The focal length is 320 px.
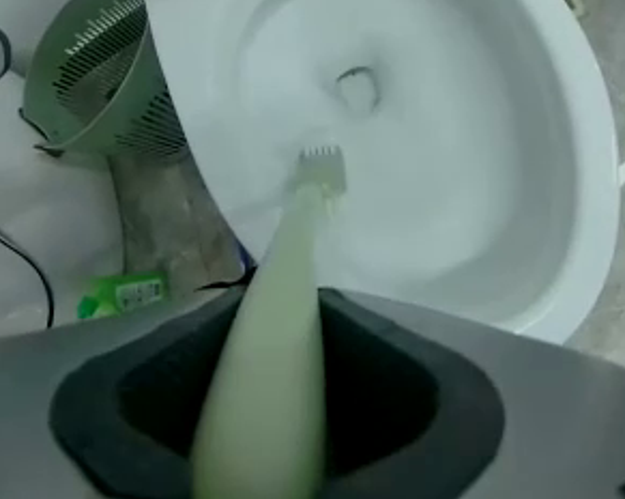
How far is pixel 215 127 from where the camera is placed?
0.851 feet

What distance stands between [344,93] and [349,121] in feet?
0.176

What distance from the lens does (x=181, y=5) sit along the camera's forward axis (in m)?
0.259

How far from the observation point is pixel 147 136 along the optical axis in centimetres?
53.8

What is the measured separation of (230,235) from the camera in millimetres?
696

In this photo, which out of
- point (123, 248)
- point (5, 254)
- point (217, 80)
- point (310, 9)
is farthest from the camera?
point (123, 248)

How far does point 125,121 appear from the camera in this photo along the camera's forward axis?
17.50 inches

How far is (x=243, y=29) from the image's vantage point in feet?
0.921

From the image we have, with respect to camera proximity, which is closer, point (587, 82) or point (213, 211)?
point (587, 82)

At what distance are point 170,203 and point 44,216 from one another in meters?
0.286

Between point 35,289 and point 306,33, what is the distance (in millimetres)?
626

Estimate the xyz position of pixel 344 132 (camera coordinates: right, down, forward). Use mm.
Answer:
(51, -173, 467)

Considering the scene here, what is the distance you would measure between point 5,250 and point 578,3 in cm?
109.6

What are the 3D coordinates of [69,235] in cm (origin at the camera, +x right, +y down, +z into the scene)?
(-47.3, 0.2, 55.7)

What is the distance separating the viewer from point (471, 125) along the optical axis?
1.117 feet

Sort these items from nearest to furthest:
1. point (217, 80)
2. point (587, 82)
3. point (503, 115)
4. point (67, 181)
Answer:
point (587, 82) → point (217, 80) → point (503, 115) → point (67, 181)

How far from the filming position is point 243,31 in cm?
28.6

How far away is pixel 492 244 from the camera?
0.309 metres

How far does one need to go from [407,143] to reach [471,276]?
20.4 centimetres

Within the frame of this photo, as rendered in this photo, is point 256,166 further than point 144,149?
No

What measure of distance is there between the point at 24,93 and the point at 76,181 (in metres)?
0.210

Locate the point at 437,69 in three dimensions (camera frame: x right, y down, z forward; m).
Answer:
(0.165, -0.217, 0.356)

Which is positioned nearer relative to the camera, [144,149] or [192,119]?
[192,119]
